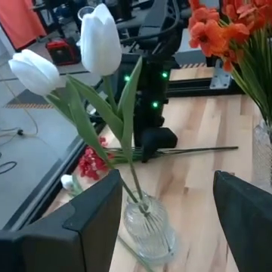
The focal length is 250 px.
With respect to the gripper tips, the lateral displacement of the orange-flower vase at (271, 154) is 0.17 m right.
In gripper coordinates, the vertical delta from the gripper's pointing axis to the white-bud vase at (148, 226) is 0.16 m down.
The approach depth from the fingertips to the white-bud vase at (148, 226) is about 0.17 m.
